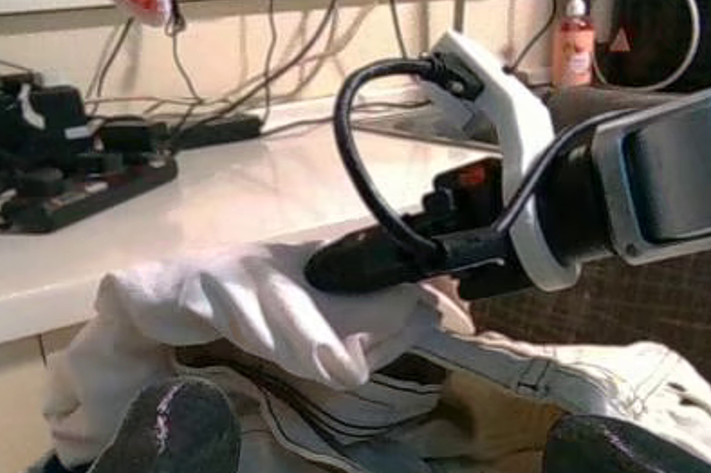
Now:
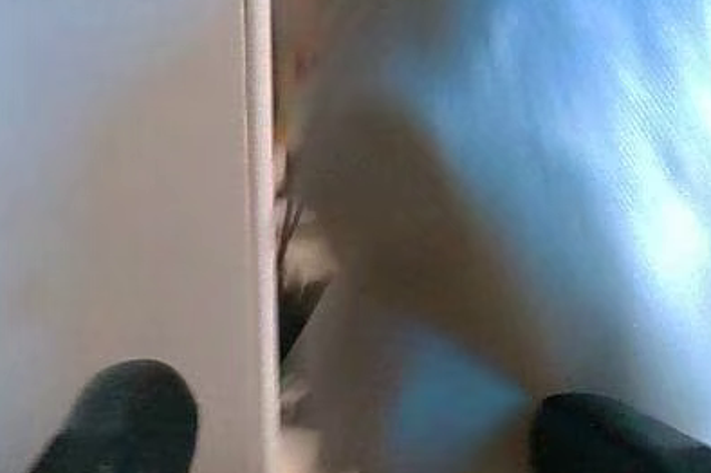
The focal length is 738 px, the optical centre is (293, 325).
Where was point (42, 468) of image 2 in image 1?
on the gripper
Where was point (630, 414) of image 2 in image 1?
on the gripper
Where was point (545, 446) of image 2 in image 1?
on the gripper
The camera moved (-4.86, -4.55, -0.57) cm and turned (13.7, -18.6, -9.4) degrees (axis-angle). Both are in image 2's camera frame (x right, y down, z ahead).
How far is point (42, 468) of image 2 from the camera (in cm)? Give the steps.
In image 1: it moves with the camera, so can't triangulate
Depth: about 7.4 cm
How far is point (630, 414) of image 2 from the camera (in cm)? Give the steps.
In image 1: it moves with the camera, so can't triangulate
Depth: about 8.5 cm
